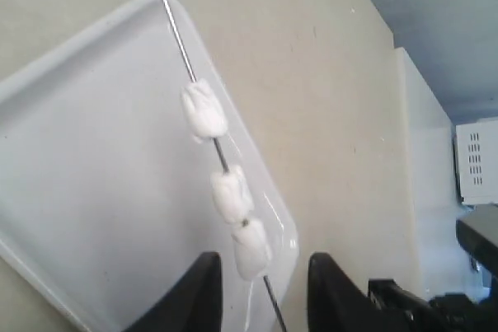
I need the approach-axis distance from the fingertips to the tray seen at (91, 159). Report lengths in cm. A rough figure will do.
11 centimetres.
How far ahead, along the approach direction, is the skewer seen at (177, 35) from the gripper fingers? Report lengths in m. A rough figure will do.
0.20 metres.
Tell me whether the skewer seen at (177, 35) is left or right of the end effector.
Left.
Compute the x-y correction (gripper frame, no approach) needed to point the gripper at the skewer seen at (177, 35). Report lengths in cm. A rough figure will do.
6 centimetres to the left and 6 centimetres up.
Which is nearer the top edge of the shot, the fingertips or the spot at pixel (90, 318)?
The fingertips.
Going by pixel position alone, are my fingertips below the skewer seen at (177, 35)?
Yes.
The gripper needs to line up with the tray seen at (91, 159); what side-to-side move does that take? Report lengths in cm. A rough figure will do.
9 centimetres to the left.
